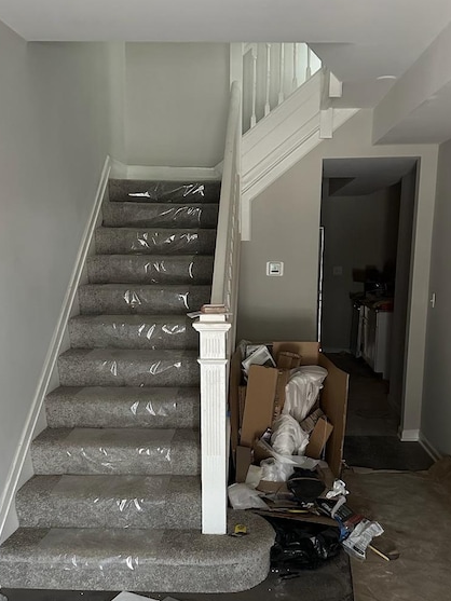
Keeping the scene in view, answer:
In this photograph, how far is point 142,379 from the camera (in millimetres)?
3376

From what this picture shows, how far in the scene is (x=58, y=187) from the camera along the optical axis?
3.44 metres

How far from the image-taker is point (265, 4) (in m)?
2.28

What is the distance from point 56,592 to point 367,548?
1477 millimetres

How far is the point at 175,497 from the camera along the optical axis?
2.72 m

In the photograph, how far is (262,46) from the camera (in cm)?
472

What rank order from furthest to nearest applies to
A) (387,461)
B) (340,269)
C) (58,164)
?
1. (340,269)
2. (387,461)
3. (58,164)

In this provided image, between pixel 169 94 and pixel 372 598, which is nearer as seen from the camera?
pixel 372 598

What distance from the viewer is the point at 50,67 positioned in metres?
3.30

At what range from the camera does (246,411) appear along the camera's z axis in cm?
352

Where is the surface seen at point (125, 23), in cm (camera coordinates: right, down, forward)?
(-39, -108, 249)

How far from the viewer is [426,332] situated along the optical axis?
4.47 m

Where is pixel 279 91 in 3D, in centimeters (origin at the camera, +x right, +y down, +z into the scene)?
(40, -151, 455)

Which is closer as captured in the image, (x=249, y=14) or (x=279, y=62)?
(x=249, y=14)

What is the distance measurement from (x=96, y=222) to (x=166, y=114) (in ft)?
5.04

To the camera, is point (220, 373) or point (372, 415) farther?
point (372, 415)

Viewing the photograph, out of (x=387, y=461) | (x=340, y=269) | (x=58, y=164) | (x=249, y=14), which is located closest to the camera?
(x=249, y=14)

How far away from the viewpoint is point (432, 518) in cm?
321

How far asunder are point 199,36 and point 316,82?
1.75 m

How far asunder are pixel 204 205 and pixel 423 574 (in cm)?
281

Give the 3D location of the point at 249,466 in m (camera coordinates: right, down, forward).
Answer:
(0.14, 0.93, 3.33)

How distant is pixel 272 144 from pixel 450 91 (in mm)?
1790

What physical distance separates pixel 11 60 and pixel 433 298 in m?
3.06
